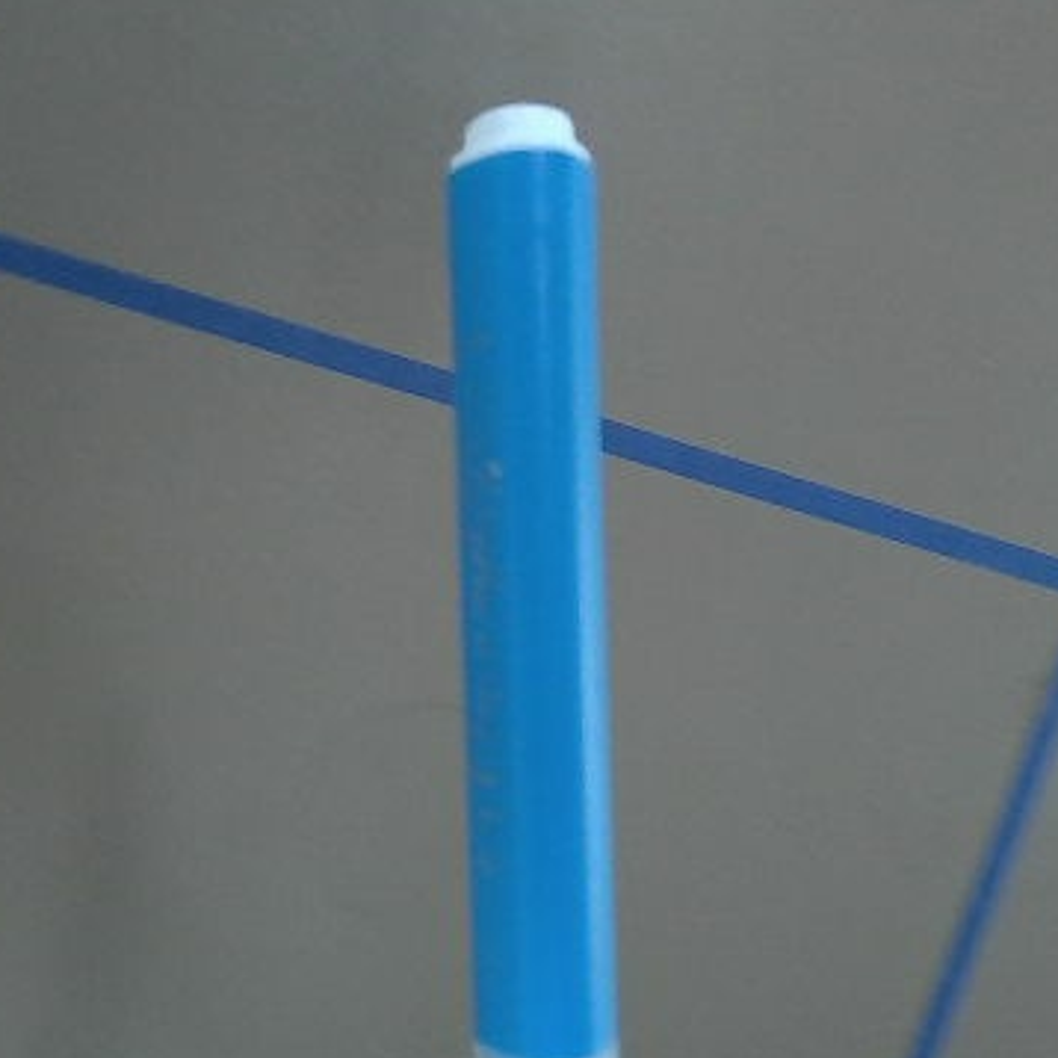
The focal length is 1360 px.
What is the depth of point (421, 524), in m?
0.423
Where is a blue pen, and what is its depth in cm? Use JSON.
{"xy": [521, 172], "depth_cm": 13.3}
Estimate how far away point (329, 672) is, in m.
0.426
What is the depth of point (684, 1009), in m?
0.472
